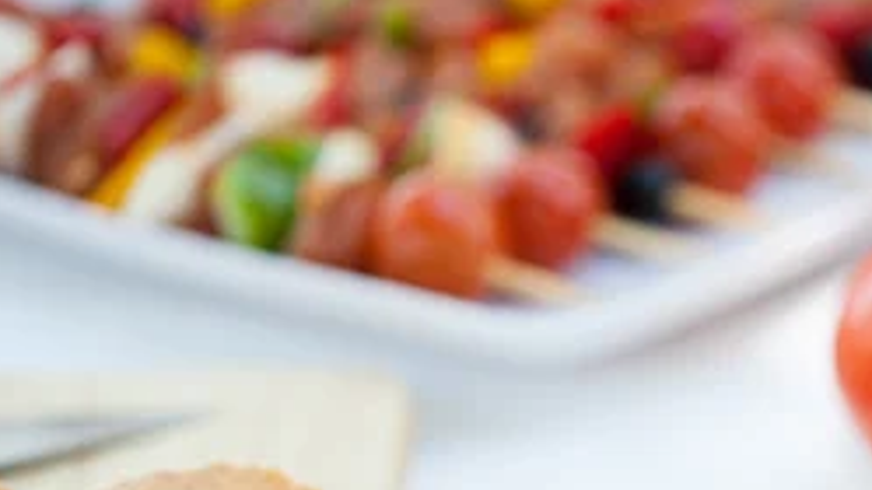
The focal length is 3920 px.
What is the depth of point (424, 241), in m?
1.018
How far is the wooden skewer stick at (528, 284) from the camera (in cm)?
102.6
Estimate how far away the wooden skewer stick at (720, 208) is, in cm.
107.7
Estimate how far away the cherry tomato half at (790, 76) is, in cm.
112.6
